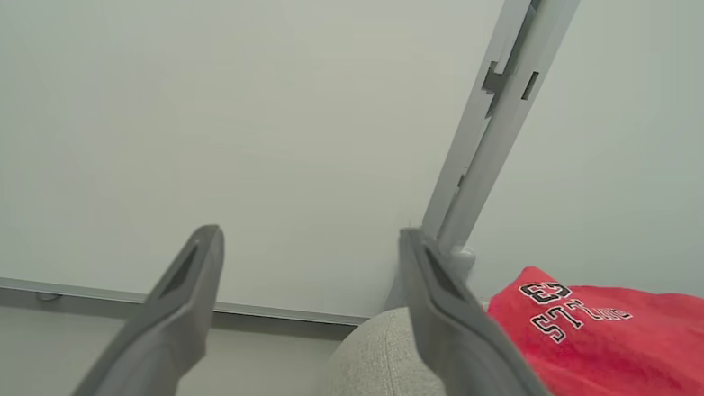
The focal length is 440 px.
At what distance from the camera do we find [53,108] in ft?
1.595

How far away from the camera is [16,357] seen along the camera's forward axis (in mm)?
572

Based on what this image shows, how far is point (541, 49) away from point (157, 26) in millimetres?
446

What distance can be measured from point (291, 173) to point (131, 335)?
50.9 centimetres

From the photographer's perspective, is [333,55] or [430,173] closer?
[333,55]

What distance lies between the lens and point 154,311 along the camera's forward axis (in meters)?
0.078

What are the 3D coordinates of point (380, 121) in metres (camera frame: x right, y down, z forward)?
(0.034, -0.095, 0.562)

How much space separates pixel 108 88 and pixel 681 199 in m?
0.792

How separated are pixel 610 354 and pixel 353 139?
14.98 inches

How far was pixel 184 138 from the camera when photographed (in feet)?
1.742

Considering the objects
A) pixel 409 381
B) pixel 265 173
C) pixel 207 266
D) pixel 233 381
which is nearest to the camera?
pixel 207 266

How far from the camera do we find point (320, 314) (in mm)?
707

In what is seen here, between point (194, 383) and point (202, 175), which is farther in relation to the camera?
point (194, 383)

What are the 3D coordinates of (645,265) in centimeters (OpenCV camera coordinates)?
(45.7, 10.5, 73.9)

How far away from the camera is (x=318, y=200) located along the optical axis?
23.74 inches

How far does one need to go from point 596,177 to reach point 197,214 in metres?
0.552

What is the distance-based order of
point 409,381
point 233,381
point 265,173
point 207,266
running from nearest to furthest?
point 207,266, point 409,381, point 265,173, point 233,381

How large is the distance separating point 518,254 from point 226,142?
0.463 meters

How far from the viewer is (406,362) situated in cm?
32.8

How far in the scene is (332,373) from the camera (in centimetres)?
37.3

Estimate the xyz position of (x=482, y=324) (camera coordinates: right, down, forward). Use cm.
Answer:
(2.3, 2.2, 8.0)

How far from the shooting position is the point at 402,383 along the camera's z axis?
1.029 feet

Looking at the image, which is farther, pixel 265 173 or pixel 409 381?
pixel 265 173
